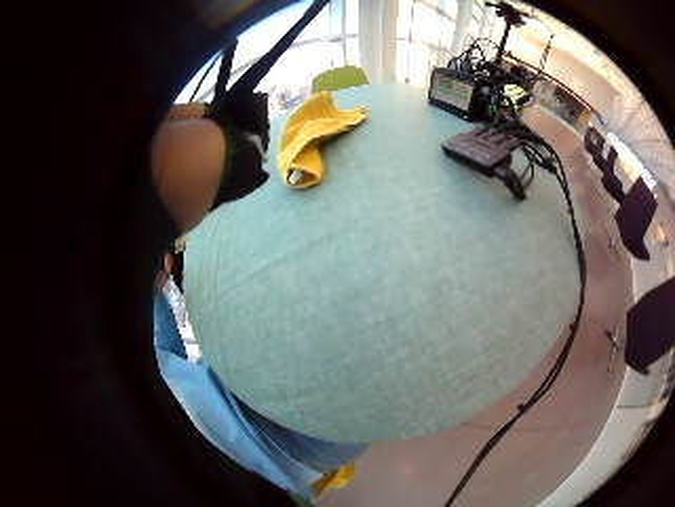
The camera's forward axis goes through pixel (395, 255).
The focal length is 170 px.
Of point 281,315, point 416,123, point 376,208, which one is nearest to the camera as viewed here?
point 281,315

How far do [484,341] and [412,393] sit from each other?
0.07m

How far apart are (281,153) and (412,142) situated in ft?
0.68

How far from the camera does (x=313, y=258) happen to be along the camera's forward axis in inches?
5.55

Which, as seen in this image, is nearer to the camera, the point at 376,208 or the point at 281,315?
the point at 281,315

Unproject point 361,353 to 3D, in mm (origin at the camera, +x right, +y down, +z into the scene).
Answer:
(-25, 73, 114)

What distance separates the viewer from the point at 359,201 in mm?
166

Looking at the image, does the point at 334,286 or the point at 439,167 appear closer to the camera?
the point at 334,286

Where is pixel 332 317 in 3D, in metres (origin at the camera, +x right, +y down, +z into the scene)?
(-0.050, 0.049, 0.124)

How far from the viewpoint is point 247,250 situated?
0.15 metres

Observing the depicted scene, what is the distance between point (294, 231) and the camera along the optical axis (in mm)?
154

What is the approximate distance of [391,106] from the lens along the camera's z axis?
295 millimetres

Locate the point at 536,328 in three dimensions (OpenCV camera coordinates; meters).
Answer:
(0.138, 0.071, 0.121)

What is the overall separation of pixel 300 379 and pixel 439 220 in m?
0.19

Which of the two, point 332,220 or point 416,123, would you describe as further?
point 416,123

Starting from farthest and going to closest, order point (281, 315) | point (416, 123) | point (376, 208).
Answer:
point (416, 123) > point (376, 208) > point (281, 315)

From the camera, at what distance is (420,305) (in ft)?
0.43

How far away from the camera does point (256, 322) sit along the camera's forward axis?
0.12 metres

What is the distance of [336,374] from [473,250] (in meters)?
0.16

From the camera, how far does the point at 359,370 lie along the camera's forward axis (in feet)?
0.35

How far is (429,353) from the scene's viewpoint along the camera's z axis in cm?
11.5

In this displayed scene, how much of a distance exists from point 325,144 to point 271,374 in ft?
1.00
